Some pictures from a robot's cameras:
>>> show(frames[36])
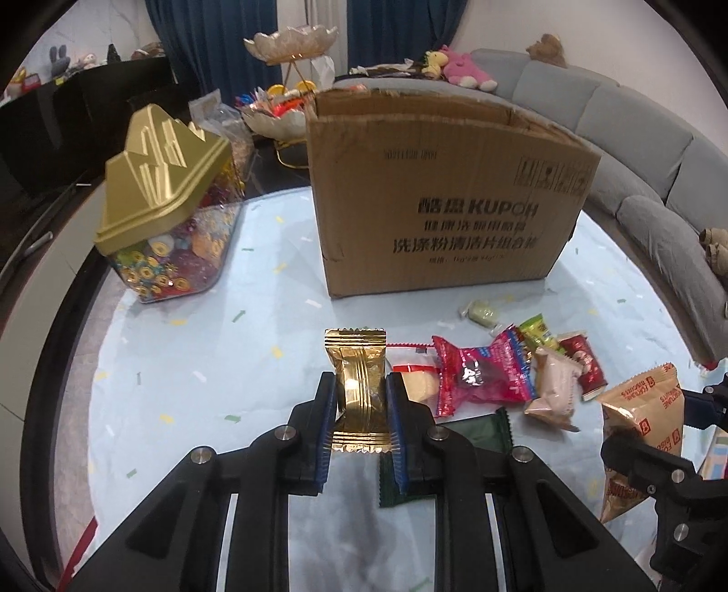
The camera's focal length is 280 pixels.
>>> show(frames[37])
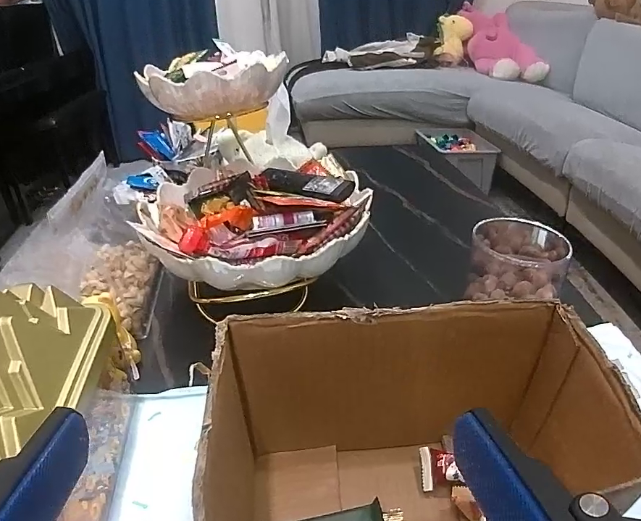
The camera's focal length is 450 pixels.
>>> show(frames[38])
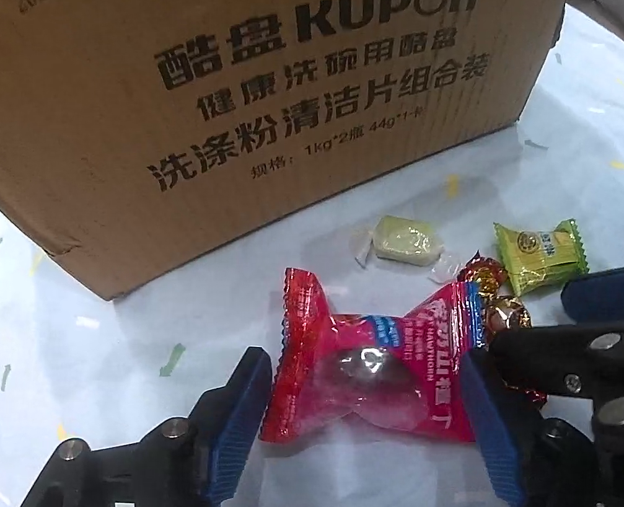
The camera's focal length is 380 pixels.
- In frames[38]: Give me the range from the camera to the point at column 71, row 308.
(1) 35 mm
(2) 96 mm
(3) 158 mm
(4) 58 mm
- (3) 158 mm
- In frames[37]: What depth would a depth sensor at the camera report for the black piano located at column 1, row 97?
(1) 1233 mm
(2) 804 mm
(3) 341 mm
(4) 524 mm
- (1) 1233 mm
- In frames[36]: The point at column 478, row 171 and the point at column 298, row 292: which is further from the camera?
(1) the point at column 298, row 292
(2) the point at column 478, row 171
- (1) the point at column 298, row 292
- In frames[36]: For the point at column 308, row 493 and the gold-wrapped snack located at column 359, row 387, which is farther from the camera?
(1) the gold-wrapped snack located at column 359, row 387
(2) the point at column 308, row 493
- (1) the gold-wrapped snack located at column 359, row 387
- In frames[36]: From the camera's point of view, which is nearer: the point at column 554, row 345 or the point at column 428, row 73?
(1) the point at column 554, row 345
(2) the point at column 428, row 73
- (1) the point at column 554, row 345
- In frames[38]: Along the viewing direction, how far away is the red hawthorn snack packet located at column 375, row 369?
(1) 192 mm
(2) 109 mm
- (2) 109 mm
